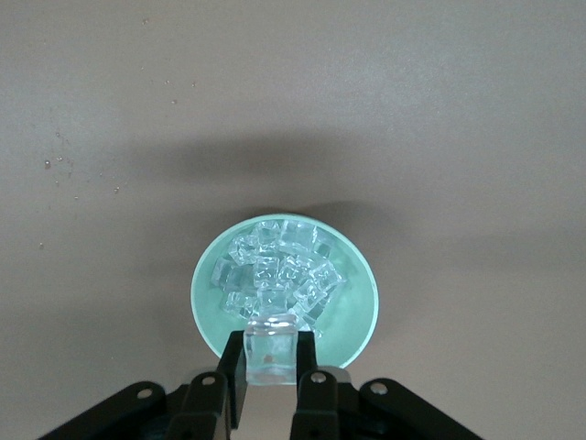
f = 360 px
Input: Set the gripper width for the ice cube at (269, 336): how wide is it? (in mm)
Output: roughly 21 mm
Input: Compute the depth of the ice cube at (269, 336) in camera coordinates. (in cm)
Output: roughly 14.6 cm
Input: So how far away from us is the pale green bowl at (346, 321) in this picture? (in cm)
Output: roughly 27.4 cm
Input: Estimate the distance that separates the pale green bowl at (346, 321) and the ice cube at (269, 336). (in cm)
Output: roughly 14.1 cm
